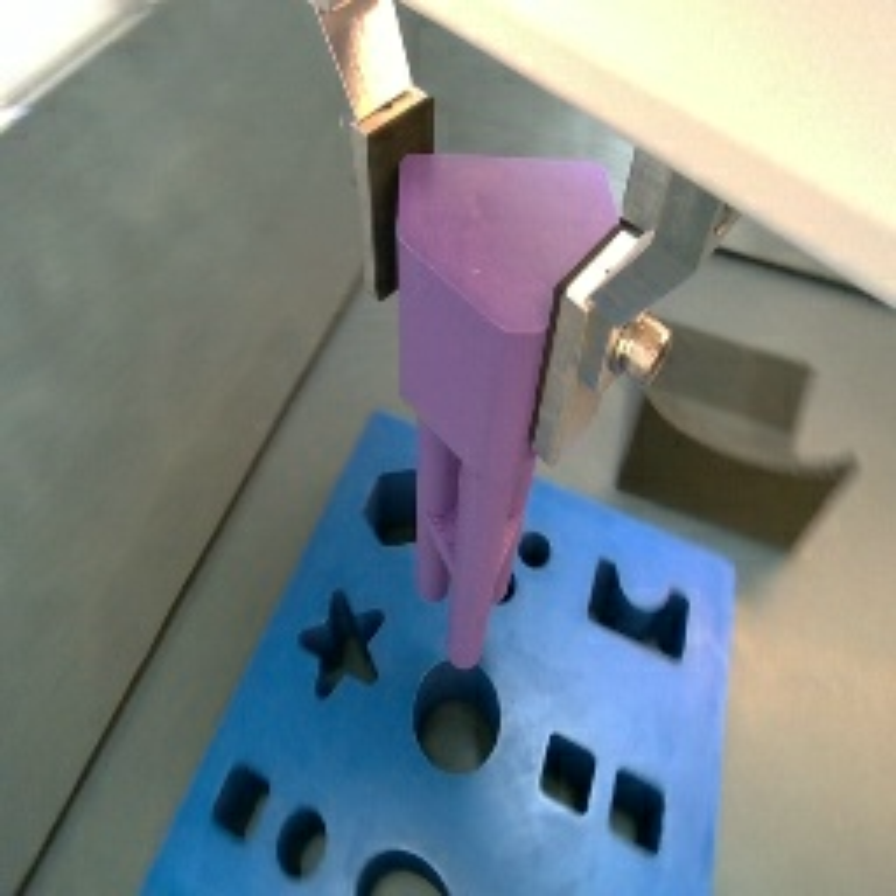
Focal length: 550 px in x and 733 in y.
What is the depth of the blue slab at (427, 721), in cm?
25.1
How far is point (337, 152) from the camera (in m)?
0.462
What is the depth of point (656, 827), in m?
0.248
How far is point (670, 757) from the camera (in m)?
0.254
